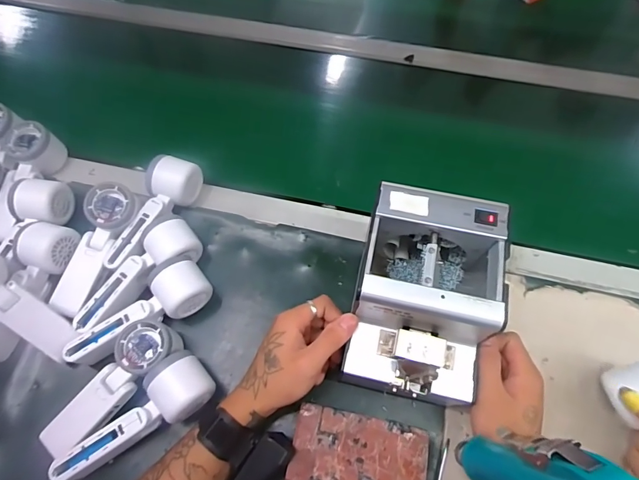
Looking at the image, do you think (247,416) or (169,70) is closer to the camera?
(247,416)

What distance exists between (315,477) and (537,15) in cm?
90.8

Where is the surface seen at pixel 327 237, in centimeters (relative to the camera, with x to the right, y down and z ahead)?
(0.9, -0.2, 52.7)

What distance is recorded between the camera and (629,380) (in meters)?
0.398

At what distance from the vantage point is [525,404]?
36.7cm

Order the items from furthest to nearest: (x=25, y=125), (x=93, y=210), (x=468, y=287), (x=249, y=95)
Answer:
1. (x=249, y=95)
2. (x=25, y=125)
3. (x=93, y=210)
4. (x=468, y=287)

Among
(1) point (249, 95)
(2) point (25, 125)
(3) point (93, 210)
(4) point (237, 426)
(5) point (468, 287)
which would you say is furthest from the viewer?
(1) point (249, 95)

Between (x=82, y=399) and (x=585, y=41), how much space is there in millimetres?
1085

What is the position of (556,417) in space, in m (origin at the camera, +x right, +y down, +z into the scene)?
(0.253, 0.190, 0.432)

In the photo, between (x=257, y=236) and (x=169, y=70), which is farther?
(x=169, y=70)

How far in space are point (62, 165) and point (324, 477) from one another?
52.6cm

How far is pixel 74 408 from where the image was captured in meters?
0.414

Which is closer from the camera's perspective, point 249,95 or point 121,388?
point 121,388

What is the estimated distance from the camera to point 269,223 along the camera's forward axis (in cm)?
52.9

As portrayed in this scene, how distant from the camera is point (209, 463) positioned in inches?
14.43

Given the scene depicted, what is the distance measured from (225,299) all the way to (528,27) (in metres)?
0.818

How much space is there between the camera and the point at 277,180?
136.3 cm

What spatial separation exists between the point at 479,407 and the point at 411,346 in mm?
83

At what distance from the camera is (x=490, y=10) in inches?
31.23

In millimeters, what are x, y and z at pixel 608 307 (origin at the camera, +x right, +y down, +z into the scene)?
(342, 80, 484)

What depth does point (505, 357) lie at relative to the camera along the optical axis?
0.399 metres

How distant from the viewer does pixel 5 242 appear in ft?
1.536

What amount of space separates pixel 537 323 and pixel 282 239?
322mm
